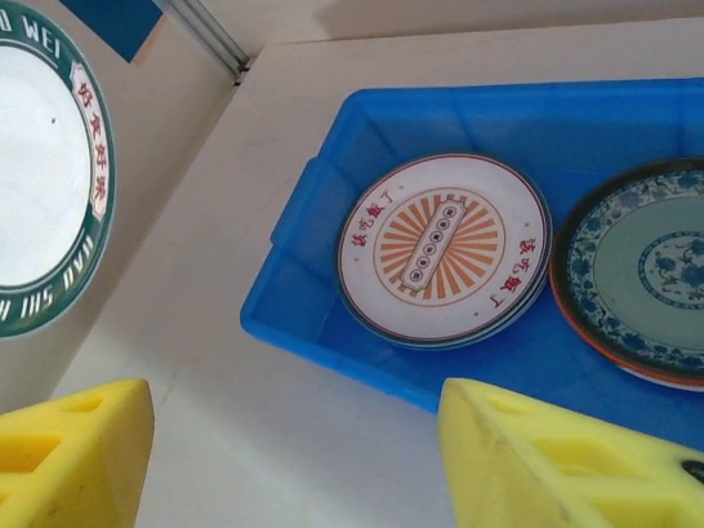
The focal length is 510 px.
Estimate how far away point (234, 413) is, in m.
0.488
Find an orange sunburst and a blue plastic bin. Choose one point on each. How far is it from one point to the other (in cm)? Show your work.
Orange sunburst: pixel (444, 244), depth ≈ 42.2 cm
Blue plastic bin: pixel (317, 211), depth ≈ 45.0 cm
Gap in the image plane ≈ 10.8 cm
Depth gap = 45.0 − 42.2 = 2.8 cm
Total distance = √(gap in the image plane² + depth gap²) = √(10.8² + 2.8²) = 11.2 cm
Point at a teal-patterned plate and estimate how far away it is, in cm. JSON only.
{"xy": [653, 269], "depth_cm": 33.0}
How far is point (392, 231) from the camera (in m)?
0.455
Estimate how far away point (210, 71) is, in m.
0.836
